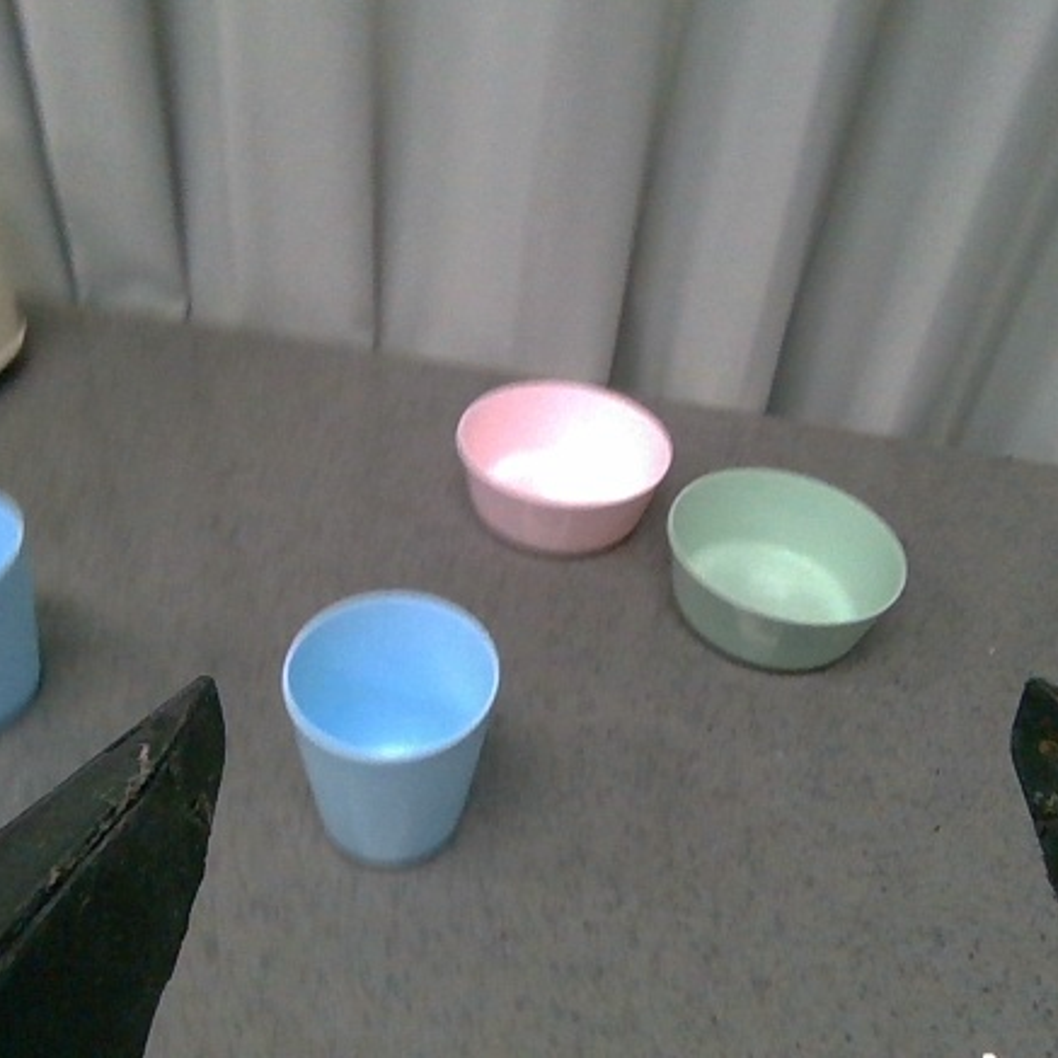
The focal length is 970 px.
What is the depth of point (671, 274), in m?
0.657
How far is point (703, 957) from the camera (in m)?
0.352
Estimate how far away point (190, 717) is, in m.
0.090
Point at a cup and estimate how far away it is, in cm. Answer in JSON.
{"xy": [391, 676], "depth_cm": 39.2}
